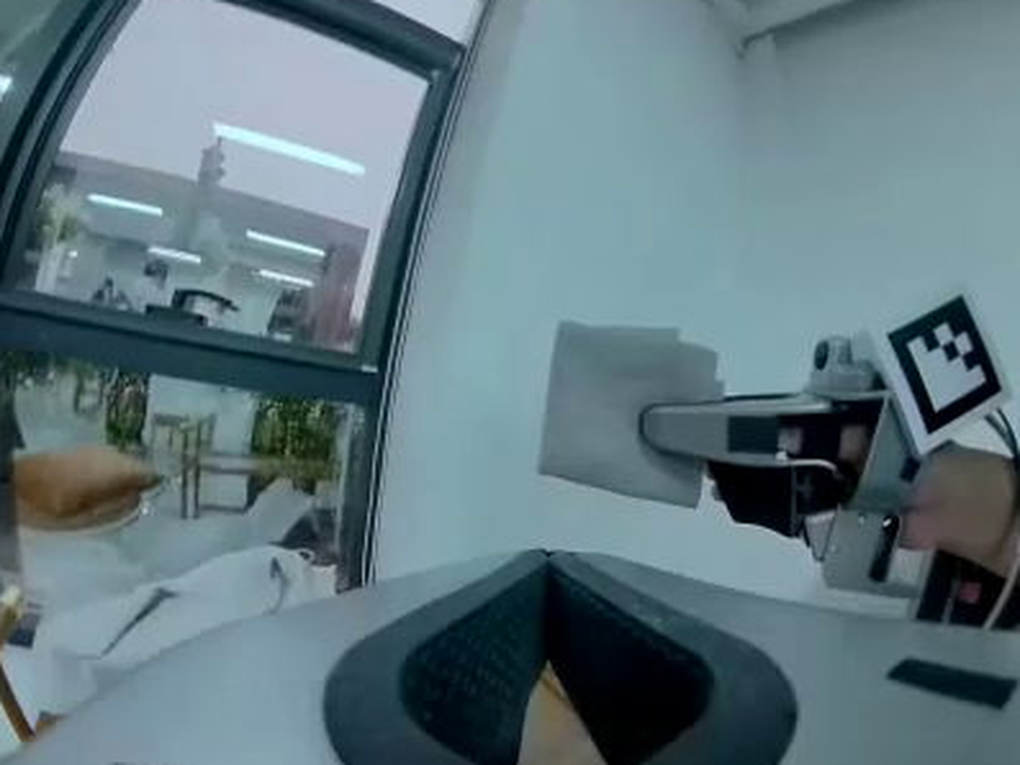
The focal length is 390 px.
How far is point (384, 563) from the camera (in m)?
0.701
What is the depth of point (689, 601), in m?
0.073
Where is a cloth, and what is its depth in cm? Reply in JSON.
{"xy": [607, 409], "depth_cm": 23.1}
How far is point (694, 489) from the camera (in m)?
0.217
